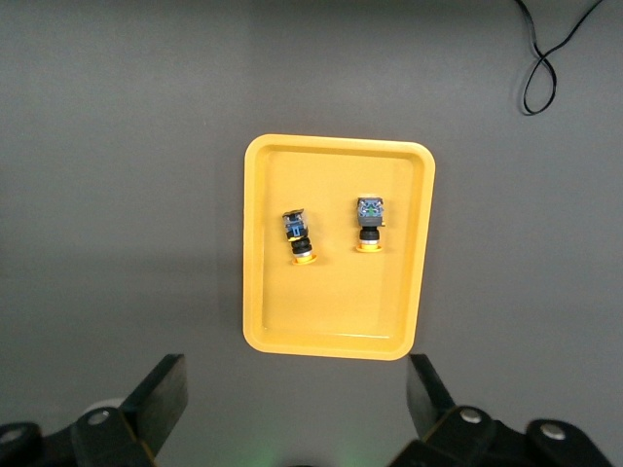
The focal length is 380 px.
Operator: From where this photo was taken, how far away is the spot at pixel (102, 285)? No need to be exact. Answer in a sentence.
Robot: Relative to the camera, the spot at pixel (102, 285) sits at a depth of 24in.
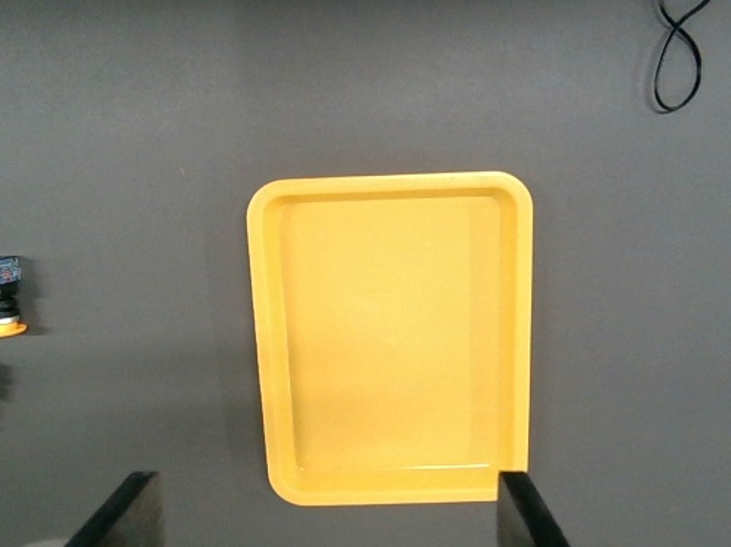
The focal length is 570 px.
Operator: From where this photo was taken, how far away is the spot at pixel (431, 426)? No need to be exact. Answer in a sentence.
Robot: Relative to the camera, the spot at pixel (431, 426) sits at a depth of 24in.
